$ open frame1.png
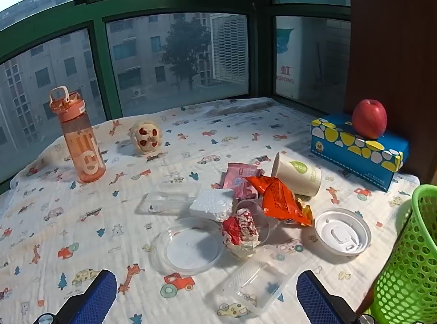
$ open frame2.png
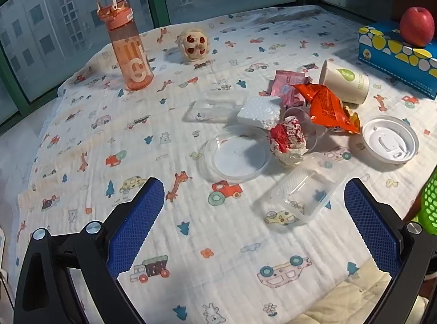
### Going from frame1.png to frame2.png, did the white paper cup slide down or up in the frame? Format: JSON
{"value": "up"}

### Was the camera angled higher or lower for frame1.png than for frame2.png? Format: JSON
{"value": "higher"}

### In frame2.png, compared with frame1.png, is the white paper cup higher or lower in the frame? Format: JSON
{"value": "higher"}

